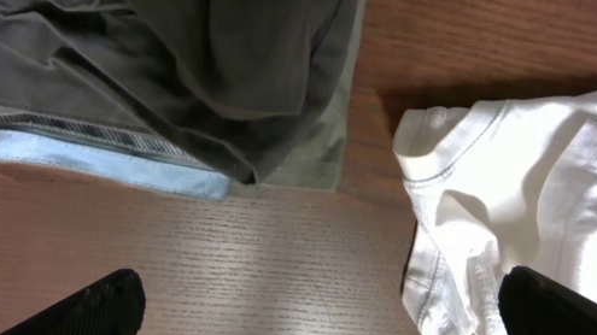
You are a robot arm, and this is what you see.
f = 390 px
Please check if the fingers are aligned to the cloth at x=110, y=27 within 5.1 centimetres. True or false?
False
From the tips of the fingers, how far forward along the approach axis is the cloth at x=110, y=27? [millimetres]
Depth-wise, along the approach, the cloth at x=110, y=27 lies in front of the fingers by 86 millimetres.
